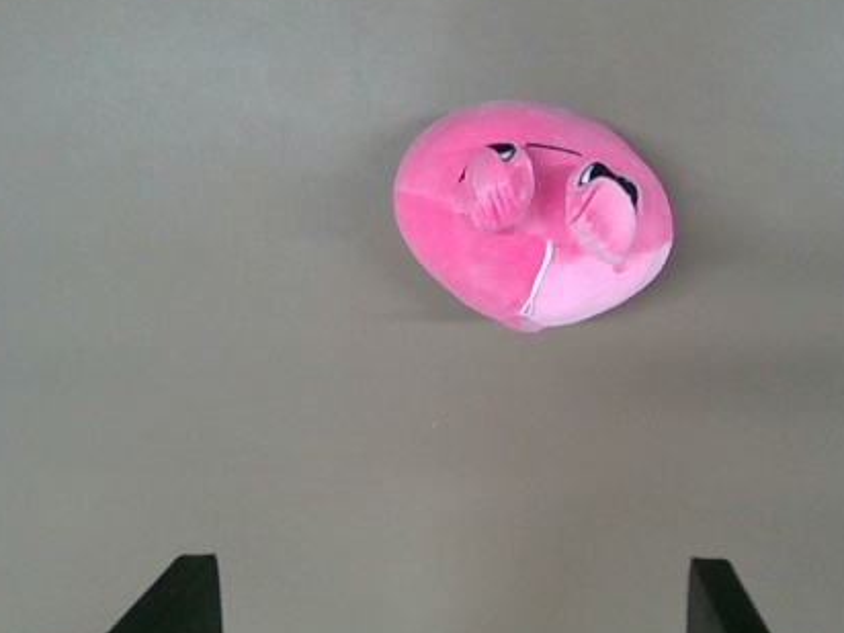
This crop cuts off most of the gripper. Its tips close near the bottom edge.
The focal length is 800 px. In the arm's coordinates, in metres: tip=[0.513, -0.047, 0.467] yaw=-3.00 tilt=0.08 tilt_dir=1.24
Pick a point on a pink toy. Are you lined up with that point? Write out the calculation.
Pink toy: at (535, 238)
Going straight down, the gripper lands at: (509, 313)
Error right in the image ≈ 0.017 m
Error up in the image ≈ 0.051 m
Image right, in the arm's axes = (cos(yaw), sin(yaw)) = (cos(-3.00), sin(-3.00)) = (-0.990, -0.141)
Image up, in the arm's axes = (-sin(yaw), cos(yaw)) = (0.141, -0.990)
Move = error right × image right + error up × image up = 0.017 × (-0.990, -0.141) + 0.051 × (0.141, -0.990) = (-0.010, -0.053) m
Goal = tip + move = (0.513, -0.047) + (-0.010, -0.053) = (0.503, -0.100) m
Length of the move = √((-0.010)² + (-0.053)²) = 0.054 m
Lined up (within 0.02 m)? 0.054 ≥ 0.02, so no
